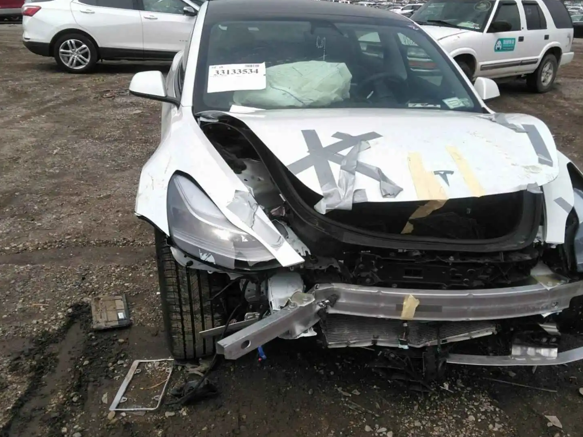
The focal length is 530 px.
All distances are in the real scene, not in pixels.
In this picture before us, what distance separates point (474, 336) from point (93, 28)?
9305 mm

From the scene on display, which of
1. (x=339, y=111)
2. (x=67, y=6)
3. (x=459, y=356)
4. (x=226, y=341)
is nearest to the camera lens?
(x=226, y=341)

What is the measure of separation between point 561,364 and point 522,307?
0.66 metres

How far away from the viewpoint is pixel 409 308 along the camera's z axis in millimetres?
2075

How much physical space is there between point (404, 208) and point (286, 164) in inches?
21.1

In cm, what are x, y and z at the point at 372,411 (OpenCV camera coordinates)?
(37, 87, 239)

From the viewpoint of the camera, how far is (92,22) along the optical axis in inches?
375

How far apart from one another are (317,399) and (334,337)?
16.2 inches

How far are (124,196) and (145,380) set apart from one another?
241 cm

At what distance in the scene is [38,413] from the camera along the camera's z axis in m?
2.31

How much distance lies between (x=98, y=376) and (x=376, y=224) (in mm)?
1488

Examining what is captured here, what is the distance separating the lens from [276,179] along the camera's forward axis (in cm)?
228

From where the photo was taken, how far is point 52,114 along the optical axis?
7.24 m

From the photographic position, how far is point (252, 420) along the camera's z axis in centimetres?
232

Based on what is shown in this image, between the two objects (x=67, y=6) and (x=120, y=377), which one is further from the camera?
(x=67, y=6)

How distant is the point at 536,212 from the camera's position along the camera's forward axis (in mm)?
2281

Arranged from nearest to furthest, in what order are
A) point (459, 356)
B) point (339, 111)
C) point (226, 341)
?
point (226, 341) → point (459, 356) → point (339, 111)

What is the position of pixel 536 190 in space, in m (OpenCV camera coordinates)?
(1.08, -0.12, 2.30)

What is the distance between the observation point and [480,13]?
867 centimetres

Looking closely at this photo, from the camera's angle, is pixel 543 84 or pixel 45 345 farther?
pixel 543 84

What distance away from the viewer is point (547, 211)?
2.34 m

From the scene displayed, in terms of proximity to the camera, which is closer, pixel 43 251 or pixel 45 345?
pixel 45 345

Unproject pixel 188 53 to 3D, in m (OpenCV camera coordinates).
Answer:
(-0.65, -1.05, 3.36)
